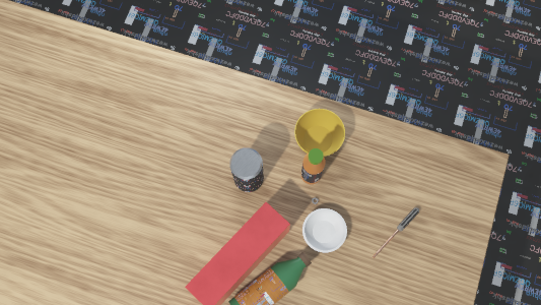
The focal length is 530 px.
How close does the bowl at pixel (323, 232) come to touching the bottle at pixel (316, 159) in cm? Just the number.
6
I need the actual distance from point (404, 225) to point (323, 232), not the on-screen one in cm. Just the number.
17
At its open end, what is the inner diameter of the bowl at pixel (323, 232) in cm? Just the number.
9
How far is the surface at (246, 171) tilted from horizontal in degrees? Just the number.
2
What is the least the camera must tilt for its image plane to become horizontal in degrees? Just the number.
17
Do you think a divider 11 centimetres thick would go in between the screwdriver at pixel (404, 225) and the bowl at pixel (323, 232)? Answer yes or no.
no
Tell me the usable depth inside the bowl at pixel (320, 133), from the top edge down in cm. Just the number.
5
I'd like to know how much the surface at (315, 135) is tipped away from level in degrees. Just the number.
0
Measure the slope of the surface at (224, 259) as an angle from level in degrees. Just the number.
0
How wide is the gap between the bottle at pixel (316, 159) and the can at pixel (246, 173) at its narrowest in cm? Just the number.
8
